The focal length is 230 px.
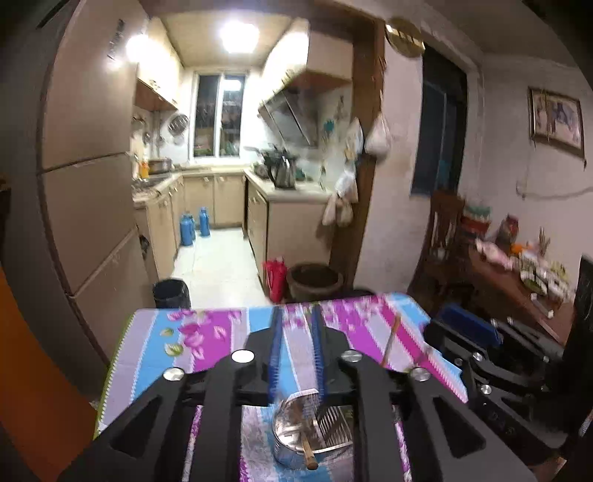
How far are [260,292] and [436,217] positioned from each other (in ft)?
5.22

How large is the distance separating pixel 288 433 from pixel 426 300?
5.794ft

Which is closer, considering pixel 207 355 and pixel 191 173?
pixel 207 355

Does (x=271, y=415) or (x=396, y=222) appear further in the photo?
(x=396, y=222)

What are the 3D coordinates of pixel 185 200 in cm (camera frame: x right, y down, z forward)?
(-138.9, -65.4, 259.7)

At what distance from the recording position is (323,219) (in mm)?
1541

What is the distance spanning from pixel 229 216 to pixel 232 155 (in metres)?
0.99

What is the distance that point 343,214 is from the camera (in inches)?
56.00

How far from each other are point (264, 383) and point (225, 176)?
2.89 meters

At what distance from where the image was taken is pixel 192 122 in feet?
8.51

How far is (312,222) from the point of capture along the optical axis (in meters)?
1.63

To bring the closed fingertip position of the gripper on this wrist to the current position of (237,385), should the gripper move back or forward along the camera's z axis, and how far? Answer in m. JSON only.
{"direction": "back", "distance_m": 0.068}

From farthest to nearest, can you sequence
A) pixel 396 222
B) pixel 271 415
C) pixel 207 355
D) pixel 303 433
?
pixel 396 222 > pixel 207 355 > pixel 271 415 > pixel 303 433

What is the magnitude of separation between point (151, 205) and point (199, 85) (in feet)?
7.68

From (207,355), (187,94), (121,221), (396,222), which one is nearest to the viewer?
(207,355)

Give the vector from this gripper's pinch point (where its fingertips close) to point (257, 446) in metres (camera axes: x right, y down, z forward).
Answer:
(-0.058, 0.255, 0.115)

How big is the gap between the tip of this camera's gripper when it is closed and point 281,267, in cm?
149.3

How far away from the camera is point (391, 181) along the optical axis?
134.0cm

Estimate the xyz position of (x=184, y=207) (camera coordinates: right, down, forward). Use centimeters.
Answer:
(-139.4, -56.2, 256.8)

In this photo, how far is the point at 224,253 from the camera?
2372 millimetres

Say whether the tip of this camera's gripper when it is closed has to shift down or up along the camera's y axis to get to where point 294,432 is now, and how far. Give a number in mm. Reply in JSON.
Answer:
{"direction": "down", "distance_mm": 236}

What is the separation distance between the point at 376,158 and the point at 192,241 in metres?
2.19

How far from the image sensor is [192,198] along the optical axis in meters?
2.61

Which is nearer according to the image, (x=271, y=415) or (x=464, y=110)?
(x=271, y=415)

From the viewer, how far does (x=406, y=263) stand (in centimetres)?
173.6

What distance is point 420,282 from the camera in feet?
5.82

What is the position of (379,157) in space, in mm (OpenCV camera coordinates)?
(509, -575, 1236)
